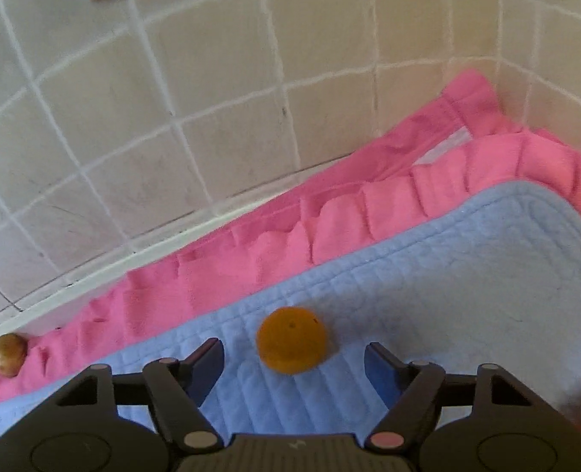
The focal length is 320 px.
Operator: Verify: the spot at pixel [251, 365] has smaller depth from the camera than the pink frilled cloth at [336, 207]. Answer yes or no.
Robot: Yes.
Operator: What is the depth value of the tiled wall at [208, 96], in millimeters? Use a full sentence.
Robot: The estimated depth of the tiled wall at [208, 96] from the camera is 187 millimeters.
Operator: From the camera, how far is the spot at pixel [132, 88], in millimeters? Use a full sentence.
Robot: The spot at pixel [132, 88] appears at a camera distance of 164 millimeters.
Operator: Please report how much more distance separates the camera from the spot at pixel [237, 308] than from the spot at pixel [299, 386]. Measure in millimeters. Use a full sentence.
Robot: The depth of the spot at pixel [237, 308] exceeds that of the spot at pixel [299, 386] by 40 millimeters.
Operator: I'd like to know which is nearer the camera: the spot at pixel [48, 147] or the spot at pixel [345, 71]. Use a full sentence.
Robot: Of the spot at pixel [48, 147] and the spot at pixel [345, 71], nearest the camera position is the spot at pixel [48, 147].
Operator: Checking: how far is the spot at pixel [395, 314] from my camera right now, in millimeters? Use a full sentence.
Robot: In this image, the depth of the spot at pixel [395, 314] is roughly 185 millimeters.
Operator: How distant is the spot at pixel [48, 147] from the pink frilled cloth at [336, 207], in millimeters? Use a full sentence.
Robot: The pink frilled cloth at [336, 207] and the spot at pixel [48, 147] are 205 millimeters apart.
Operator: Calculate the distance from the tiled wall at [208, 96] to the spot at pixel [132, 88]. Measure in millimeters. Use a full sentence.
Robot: Between the tiled wall at [208, 96] and the spot at pixel [132, 88], the distance is 50 millimeters.
